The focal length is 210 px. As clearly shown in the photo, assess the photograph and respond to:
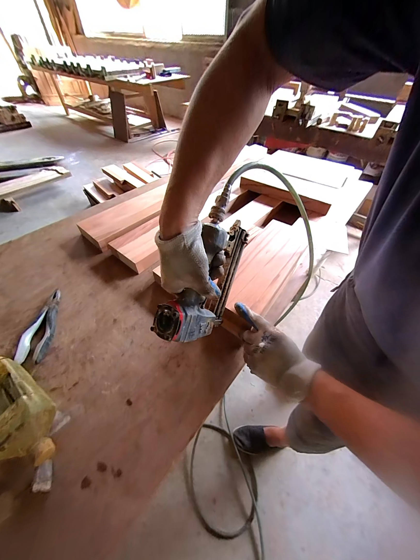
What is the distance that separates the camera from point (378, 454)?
0.225 meters

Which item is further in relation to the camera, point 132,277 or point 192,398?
point 132,277

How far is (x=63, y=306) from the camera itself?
0.535 m

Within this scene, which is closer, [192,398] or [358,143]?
[192,398]

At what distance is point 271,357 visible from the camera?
35.9cm

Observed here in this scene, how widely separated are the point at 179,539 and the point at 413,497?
99.4 cm

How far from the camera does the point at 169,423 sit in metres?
0.373

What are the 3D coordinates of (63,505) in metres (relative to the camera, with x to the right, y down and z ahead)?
(-0.221, 0.339, 0.310)

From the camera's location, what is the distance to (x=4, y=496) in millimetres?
306

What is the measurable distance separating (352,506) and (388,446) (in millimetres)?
988

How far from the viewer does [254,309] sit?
44.1cm

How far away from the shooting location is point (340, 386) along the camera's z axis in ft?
1.002

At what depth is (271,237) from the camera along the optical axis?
609 millimetres

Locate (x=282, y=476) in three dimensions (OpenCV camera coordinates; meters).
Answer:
(0.310, 0.841, 0.882)

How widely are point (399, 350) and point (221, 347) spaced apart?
1.031 feet

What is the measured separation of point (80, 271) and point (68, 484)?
480 mm

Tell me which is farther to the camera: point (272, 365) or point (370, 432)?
point (272, 365)

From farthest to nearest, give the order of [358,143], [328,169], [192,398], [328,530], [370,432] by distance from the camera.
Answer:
[358,143], [328,169], [328,530], [192,398], [370,432]

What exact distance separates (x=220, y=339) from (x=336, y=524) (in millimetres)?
964

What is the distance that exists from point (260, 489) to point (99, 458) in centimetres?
85.6

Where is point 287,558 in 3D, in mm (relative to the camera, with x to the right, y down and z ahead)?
(277, 1000, 740)

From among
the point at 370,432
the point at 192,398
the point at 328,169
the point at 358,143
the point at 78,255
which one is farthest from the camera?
the point at 358,143

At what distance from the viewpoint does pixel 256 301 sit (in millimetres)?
455
